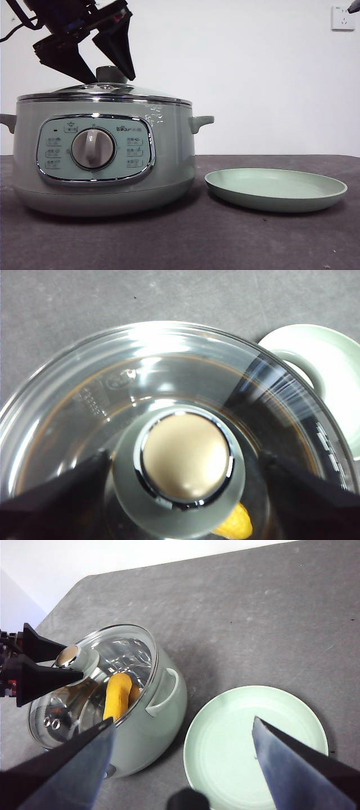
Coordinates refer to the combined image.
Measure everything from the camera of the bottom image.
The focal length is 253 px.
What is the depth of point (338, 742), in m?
0.340
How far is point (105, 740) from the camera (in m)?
0.113
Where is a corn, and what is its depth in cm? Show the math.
Position in the image: (118, 695)
Edge pixels: (105, 694), (128, 699)
Span in the image = √((128 - 105)² + (699 - 694)²) = 24 px
Real span ≈ 4.0 cm
Distance = focal length · real span / span in the image = 253 · 4.0 / 24 = 42.2 cm
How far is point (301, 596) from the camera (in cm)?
52.3
